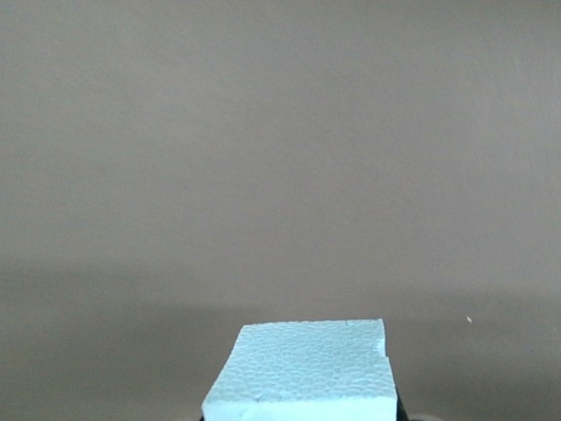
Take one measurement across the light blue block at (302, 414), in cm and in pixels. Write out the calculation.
True size ≈ 5.4 cm
Edges: (204, 418), (395, 412)
Size in the image = √((395 - 204)² + (418 - 412)²) = 191 px
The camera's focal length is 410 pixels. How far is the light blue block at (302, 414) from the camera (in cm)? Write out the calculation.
Depth = focal length × true size / size in the image = 410 × 5.4 / 191 = 11.6 cm
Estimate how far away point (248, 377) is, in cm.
12.7
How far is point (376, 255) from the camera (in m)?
0.326
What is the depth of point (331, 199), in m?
0.318
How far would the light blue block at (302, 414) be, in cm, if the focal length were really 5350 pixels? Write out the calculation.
Depth = focal length × true size / size in the image = 5350 × 5.4 / 191 = 151.3 cm
